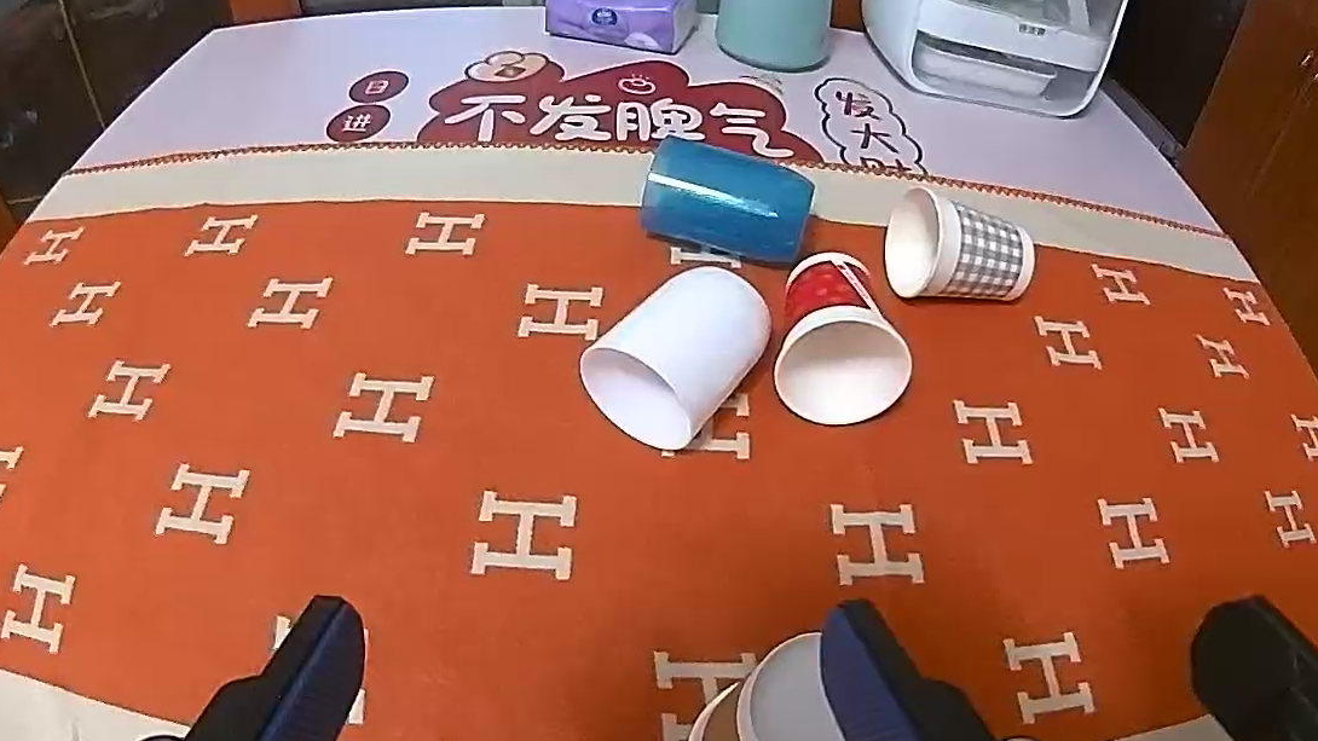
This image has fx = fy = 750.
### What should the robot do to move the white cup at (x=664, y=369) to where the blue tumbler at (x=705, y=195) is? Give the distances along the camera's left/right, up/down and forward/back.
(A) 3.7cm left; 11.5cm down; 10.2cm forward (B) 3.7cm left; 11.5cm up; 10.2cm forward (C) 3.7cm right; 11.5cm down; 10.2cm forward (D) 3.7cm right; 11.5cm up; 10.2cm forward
(D) 3.7cm right; 11.5cm up; 10.2cm forward

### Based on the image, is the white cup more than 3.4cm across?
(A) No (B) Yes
(B) Yes

